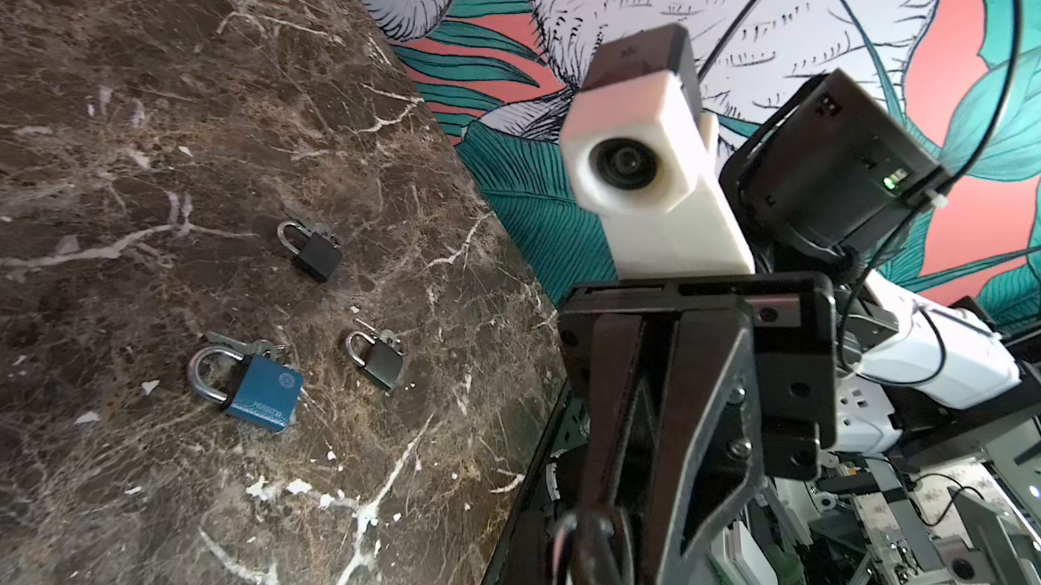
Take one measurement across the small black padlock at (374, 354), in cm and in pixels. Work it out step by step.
True size ≈ 5.2 cm
Edge pixels: (349, 334), (400, 375)
Apparent size = √((400 - 349)² + (375 - 334)²) = 65 px
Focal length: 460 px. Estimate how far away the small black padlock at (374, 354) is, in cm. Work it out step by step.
Distance = focal length · true size / apparent size = 460 · 5.2 / 65 = 36.8 cm
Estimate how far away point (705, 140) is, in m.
0.14
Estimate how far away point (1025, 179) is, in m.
0.56
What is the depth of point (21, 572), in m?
0.19
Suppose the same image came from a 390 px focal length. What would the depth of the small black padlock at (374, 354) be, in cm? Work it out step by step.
Distance = focal length · true size / apparent size = 390 · 5.2 / 65 = 31.2 cm
